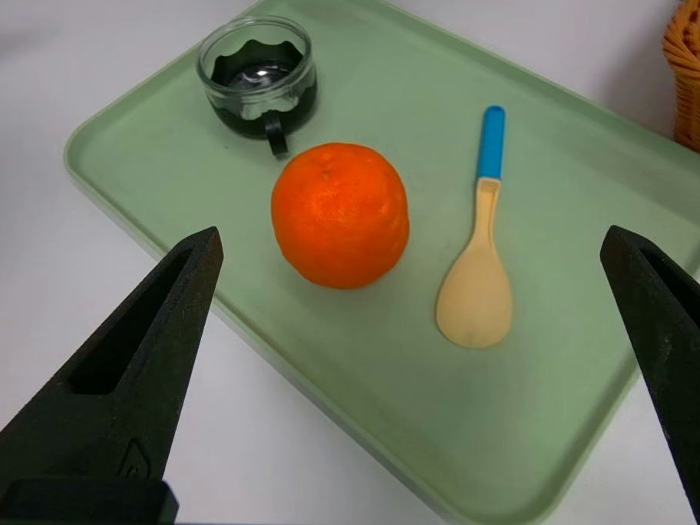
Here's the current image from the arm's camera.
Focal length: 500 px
**Question:** The beige blue-handled spoon at [479, 254] nearer to the lens than the orange fruit at [340, 214]? True or false?
**Answer:** false

**Question:** Point [634, 133] nearer to the lens than point [676, 371]? True or false?
**Answer:** false

**Question:** Point [506, 451] nearer to the lens than point [687, 166]? True or false?
**Answer:** true

